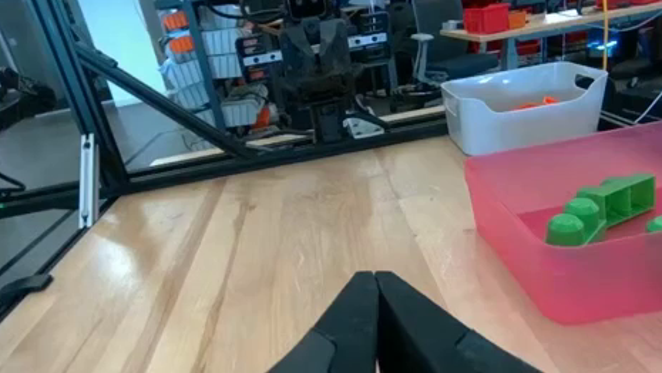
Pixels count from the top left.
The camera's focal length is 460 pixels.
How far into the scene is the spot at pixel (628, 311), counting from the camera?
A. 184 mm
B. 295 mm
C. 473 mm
B
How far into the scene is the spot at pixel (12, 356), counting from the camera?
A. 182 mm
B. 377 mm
B
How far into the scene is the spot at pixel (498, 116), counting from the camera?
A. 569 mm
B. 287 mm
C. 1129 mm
A
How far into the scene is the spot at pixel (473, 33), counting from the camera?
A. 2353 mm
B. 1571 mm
A
